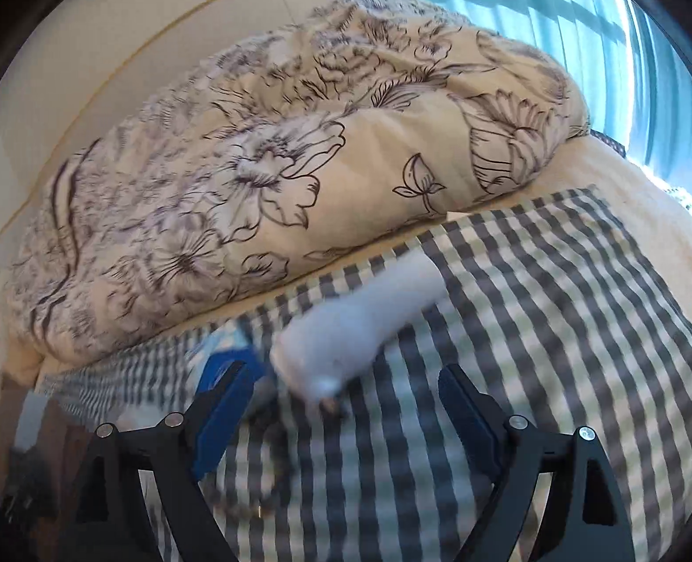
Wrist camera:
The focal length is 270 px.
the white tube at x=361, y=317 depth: 4.9 in
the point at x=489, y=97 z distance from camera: 5.5 in
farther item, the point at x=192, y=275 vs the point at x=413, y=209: the point at x=192, y=275
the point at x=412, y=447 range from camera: 4.3 in
